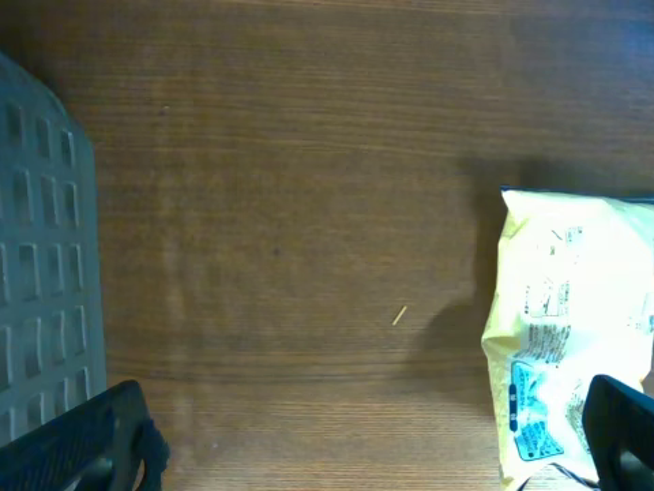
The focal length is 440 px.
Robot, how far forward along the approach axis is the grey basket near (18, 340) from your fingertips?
10.3 cm

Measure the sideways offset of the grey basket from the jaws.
17.4 cm left

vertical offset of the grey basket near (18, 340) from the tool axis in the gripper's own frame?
6.5 cm down

